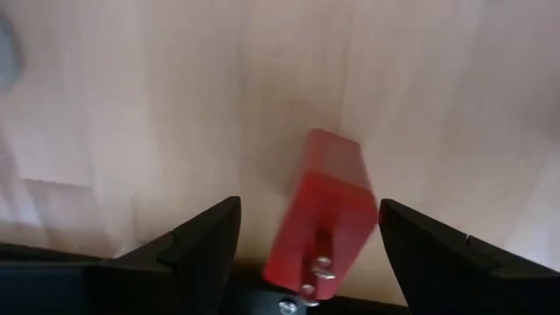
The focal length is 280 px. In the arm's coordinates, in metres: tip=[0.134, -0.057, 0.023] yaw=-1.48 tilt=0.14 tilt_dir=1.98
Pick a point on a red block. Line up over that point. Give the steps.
Red block: pixel (323, 214)
Where the gripper would land: (308, 209)
Error right in the image ≈ 0.006 m
Error up in the image ≈ 0.008 m
Image right, in the arm's axes = (cos(yaw), sin(yaw)) = (cos(-1.48), sin(-1.48)) = (0.091, -0.996)
Image up, in the arm's axes = (-sin(yaw), cos(yaw)) = (0.996, 0.091)
Move = error right · image right + error up · image up = 0.006 · (0.091, -0.996) + 0.008 · (0.996, 0.091) = (0.009, -0.005) m
New position = tip + move = (0.134, -0.057) + (0.009, -0.005) = (0.143, -0.062) m
Distance to move = √(0.009² + (-0.005)²) = 0.010 m
Lined up to begin with (within 0.02 m)? 0.010 < 0.02, so yes
